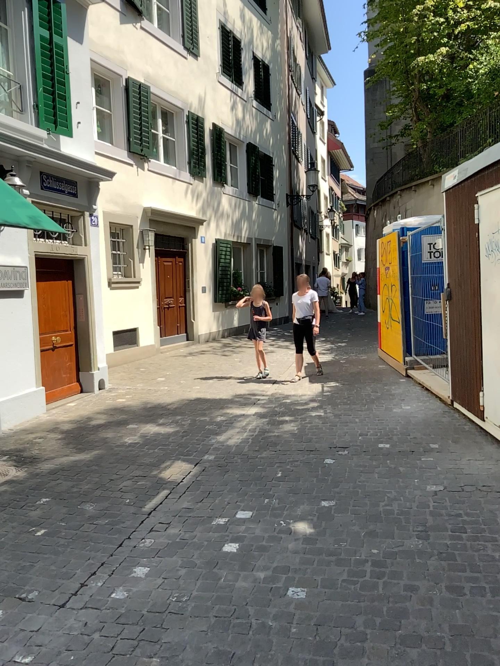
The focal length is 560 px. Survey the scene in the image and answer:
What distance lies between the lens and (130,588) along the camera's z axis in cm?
287

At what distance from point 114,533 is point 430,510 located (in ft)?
6.59

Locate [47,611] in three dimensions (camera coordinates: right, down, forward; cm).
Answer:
(-100, 137, 271)

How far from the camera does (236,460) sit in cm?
477

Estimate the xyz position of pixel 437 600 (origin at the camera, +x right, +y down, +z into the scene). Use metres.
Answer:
(0.87, 1.26, 2.59)

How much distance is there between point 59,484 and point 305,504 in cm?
194

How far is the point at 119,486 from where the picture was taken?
14.0 feet

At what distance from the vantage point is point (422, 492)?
12.7ft

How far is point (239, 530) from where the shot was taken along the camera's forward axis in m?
3.44

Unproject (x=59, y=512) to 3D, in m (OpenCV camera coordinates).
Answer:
(-1.32, 1.25, 3.83)

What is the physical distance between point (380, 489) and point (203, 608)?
174 centimetres

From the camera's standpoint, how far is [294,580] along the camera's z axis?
9.35ft

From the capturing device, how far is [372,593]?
2.69 m

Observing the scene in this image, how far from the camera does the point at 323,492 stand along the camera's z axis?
156 inches

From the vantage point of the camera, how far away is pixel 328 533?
3332 mm
